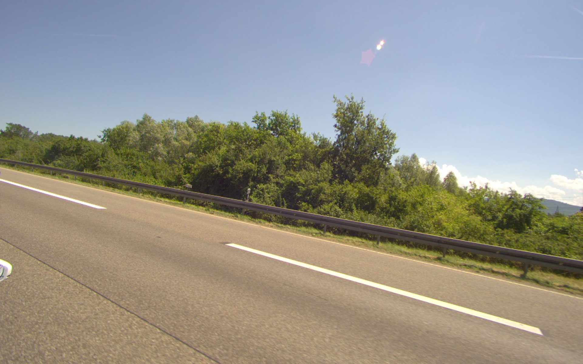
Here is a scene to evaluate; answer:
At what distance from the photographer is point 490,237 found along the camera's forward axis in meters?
10.7

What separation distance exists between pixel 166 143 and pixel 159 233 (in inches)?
2000

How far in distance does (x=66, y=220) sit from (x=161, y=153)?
47.1 m

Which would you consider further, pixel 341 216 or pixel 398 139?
pixel 398 139

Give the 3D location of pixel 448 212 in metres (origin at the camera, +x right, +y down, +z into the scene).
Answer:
(6.31, 0.87, 12.16)

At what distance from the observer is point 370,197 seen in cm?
1313

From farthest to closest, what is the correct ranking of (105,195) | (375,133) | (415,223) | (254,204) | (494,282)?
1. (375,133)
2. (105,195)
3. (254,204)
4. (415,223)
5. (494,282)

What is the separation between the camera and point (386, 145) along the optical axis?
17.4m

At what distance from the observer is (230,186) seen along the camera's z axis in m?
18.3

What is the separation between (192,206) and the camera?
1552 centimetres

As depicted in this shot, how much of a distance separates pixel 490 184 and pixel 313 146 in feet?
31.7

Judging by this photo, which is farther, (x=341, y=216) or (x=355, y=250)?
(x=341, y=216)

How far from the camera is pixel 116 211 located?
10.4 meters

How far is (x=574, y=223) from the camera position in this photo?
11499mm

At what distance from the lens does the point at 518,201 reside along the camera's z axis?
1223cm

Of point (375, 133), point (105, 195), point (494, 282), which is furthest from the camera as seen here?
point (375, 133)

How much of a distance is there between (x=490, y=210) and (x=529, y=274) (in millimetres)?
5828

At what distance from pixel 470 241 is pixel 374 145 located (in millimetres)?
8530

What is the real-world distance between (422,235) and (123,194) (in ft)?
51.3

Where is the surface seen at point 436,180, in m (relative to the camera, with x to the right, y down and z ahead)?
(31.59, -1.97, 65.86)

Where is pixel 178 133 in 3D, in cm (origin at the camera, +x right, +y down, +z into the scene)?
(-2007, -966, 5279)

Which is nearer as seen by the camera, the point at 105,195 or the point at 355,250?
the point at 355,250

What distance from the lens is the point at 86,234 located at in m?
6.46
